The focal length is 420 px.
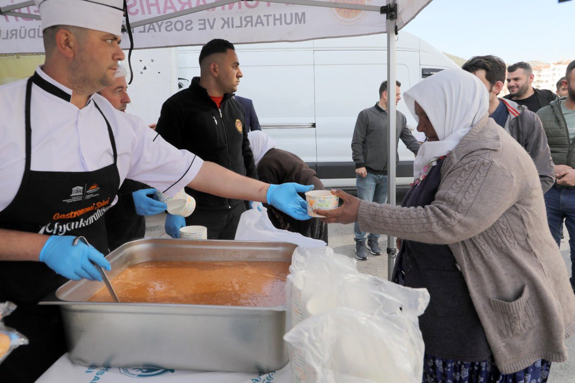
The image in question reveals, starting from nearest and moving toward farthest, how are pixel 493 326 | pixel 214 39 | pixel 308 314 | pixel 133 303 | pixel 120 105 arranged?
pixel 308 314 → pixel 133 303 → pixel 493 326 → pixel 120 105 → pixel 214 39

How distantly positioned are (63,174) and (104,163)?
0.18 metres

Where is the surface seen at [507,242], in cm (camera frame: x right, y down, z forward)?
(84, 19, 161)

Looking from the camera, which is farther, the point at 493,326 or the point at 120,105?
the point at 120,105

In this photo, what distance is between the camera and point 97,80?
149 cm

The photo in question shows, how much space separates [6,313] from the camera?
36.7 inches

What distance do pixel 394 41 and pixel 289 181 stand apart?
1.21 m

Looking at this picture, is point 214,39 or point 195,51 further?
point 195,51

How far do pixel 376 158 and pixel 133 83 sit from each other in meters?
3.40

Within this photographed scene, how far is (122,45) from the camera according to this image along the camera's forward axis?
131 inches

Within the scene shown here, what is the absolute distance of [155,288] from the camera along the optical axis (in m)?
1.48

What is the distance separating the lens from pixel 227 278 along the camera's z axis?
1564mm

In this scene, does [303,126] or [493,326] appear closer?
[493,326]

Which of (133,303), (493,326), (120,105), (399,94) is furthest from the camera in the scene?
(399,94)

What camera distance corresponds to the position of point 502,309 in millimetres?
1602

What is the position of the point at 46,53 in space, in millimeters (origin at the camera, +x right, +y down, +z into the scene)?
(-851, -488, 1485)

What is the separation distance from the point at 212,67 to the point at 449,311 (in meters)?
2.37

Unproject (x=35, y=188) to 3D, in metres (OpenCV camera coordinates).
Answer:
(-0.79, -0.01, 1.33)

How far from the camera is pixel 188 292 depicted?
1455 mm

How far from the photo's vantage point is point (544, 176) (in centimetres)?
280

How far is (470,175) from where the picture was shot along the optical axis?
61.4 inches

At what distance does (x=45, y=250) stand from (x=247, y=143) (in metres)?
2.34

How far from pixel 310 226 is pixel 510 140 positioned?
1701 mm
